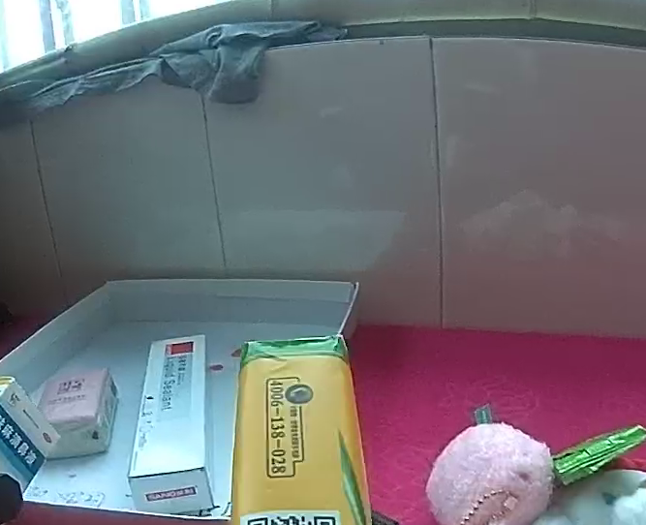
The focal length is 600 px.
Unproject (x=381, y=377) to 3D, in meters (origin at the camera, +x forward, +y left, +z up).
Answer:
(0.439, -0.043, -0.085)

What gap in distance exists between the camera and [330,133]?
49.6cm

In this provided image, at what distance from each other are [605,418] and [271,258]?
0.315 m

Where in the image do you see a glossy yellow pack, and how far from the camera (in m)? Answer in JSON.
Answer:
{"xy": [298, 512], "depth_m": 0.094}

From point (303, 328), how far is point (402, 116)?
7.91 inches

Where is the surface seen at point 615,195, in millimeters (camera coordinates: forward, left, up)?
(449, -236, 67)

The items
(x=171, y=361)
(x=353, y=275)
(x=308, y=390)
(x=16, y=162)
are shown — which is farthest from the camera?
(x=16, y=162)

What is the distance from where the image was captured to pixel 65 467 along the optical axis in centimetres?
34.3

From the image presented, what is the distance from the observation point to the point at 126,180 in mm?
554

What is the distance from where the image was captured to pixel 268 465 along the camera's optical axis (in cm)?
10.2

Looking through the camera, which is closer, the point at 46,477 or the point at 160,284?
the point at 46,477

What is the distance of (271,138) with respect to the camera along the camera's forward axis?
0.510 metres

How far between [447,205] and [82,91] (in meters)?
0.348

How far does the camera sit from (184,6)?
72.0 cm

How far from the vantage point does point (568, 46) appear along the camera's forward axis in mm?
427

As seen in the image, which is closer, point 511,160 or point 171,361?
point 171,361

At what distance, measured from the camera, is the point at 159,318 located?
0.561 meters

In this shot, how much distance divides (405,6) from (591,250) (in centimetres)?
25.6
